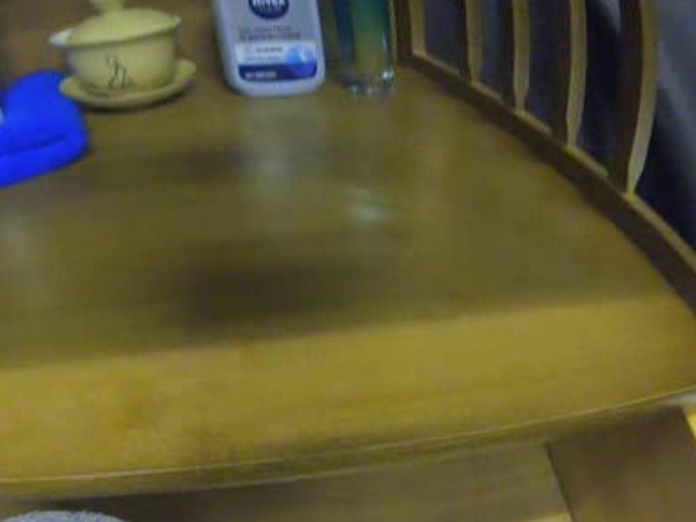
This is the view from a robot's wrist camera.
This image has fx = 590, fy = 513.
3D distance between the white-and-blue bottle @ 267,11 and the saucer @ 135,98:
10.2 centimetres
the saucer @ 135,98 vs the spot at pixel 535,401 nearer camera:
the spot at pixel 535,401
true distance the spot at pixel 20,425 to the spot at pixel 305,423:
8.5 centimetres
the spot at pixel 20,425 compared to the white-and-blue bottle @ 267,11, nearer:
the spot at pixel 20,425
